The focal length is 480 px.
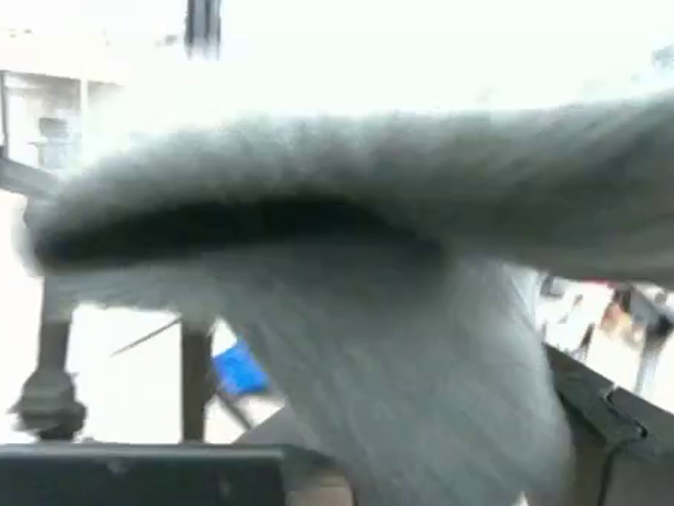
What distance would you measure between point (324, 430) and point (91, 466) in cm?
2.9

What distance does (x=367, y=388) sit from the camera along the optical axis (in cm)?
6.3

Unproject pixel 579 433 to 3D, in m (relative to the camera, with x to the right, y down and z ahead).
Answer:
(0.033, 0.025, 0.061)

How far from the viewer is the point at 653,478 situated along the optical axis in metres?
0.045

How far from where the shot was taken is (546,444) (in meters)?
0.063

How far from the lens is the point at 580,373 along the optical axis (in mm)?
73

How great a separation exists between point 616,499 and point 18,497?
59mm

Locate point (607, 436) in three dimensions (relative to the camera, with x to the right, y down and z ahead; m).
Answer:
(0.034, 0.023, 0.055)

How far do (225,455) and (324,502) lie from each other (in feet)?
0.050

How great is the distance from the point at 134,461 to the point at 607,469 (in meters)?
0.052

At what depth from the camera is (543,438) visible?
6.3 cm

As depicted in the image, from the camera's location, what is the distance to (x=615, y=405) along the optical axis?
0.202 feet

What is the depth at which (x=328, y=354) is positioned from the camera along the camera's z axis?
0.065 m

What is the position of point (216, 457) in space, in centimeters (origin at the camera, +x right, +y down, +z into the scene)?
(-0.8, 1.5, 3.5)

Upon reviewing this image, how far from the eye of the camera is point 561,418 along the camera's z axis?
0.064 metres

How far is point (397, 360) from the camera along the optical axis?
64 millimetres
